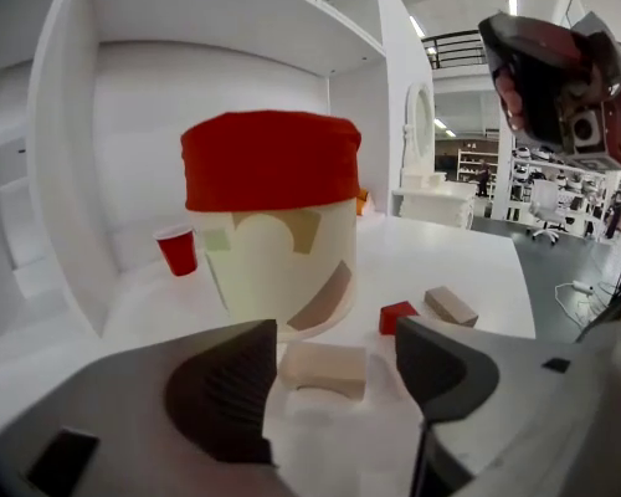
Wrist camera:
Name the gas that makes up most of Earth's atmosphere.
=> Nitrogen makes up most of Earth's atmosphere.
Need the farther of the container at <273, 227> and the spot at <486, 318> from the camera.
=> The spot at <486, 318>.
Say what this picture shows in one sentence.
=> A gripper reaches over a white tabletop towards a pale block, with a large white container topped by red fabric behind it.
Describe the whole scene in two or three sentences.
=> A gripper's two dark-tipped fingers are over a white surface with small blocks, a red cup and a large pale container with a red cloth-like covering around its top. White shelving stands behind them, and another device is visible at the upper right. The background is a large indoor space with shelves, a white office chair and ceiling lights.
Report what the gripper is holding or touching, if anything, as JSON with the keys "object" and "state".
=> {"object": "pale wooden-looking block", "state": "between the fingers, not clearly gripped"}
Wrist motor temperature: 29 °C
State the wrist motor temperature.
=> The wrist motor temperature is 29 °C.
